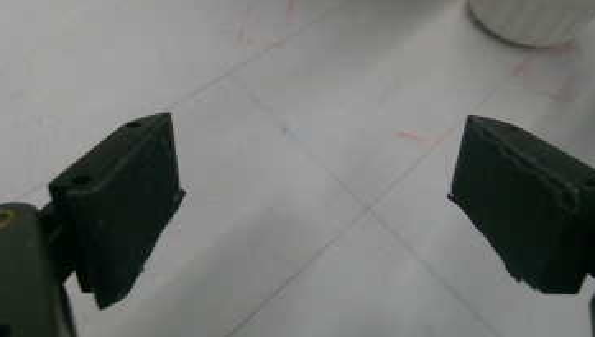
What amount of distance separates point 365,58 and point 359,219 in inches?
3.47

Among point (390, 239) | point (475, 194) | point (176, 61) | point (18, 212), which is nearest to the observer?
point (18, 212)

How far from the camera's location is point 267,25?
0.190m

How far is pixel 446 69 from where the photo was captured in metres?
0.184

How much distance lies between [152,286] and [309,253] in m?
0.057

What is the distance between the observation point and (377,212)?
0.144 meters

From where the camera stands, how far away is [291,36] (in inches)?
7.37

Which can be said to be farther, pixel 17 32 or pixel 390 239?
pixel 17 32

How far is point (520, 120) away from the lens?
171 mm

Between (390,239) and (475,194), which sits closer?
(475,194)

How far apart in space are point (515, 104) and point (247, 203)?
0.139 m

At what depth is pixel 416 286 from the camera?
131mm

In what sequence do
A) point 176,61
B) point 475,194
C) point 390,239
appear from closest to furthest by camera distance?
point 475,194, point 390,239, point 176,61

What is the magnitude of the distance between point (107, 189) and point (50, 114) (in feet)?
0.383

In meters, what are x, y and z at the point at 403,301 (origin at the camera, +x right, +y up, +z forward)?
(0.038, -0.048, 0.128)

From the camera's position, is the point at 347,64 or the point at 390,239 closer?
the point at 390,239

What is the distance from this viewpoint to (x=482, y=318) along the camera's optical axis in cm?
12.7

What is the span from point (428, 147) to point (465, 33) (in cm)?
8.2

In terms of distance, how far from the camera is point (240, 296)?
0.125 meters

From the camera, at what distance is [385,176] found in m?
0.152

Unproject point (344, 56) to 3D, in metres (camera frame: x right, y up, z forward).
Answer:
(0.024, 0.057, 0.184)

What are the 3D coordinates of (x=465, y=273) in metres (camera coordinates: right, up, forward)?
(0.063, -0.040, 0.135)

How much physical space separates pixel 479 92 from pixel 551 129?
0.120ft
